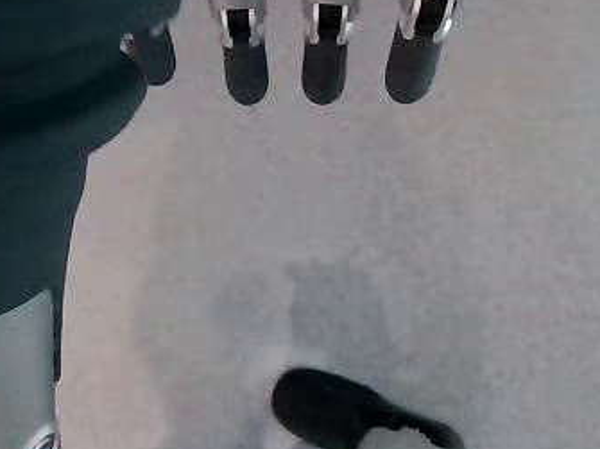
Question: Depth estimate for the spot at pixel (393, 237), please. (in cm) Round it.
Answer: Maybe 62 cm.

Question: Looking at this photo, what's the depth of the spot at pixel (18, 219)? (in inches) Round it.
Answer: Roughly 3 in from the viewpoint.

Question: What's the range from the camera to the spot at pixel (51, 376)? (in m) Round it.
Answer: I'd say 0.10 m.

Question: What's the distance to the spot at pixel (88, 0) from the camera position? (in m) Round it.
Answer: 0.06 m from the camera.

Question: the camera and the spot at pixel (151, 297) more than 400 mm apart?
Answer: Yes

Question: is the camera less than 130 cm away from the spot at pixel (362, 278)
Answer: Yes

